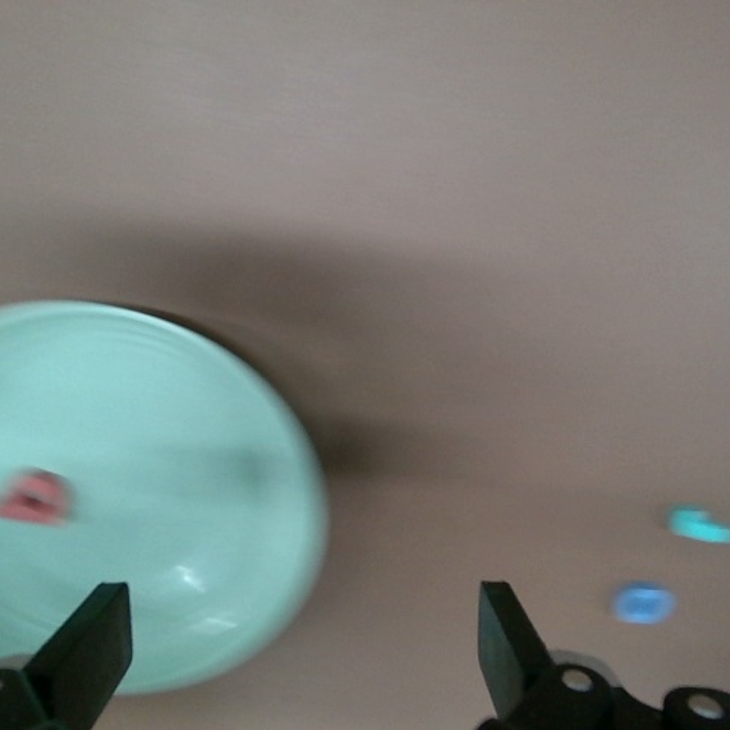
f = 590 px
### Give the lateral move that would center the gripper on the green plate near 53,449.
12.7 centimetres to the left.

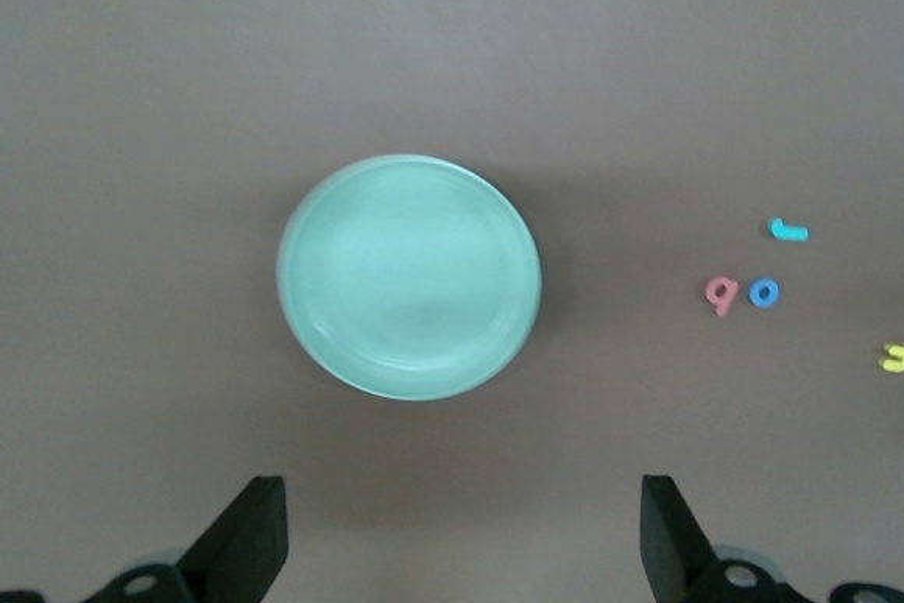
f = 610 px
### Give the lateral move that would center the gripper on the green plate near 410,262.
6.5 centimetres to the left.

